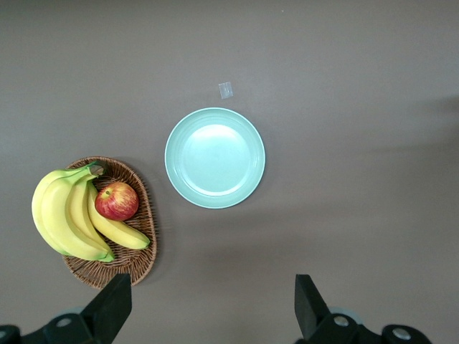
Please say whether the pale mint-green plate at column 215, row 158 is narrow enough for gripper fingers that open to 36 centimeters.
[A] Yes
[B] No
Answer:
[A] Yes
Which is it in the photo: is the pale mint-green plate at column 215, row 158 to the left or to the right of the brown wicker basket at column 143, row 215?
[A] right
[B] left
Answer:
[A] right
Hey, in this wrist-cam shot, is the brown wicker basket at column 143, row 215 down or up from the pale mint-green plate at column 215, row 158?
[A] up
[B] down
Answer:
[B] down
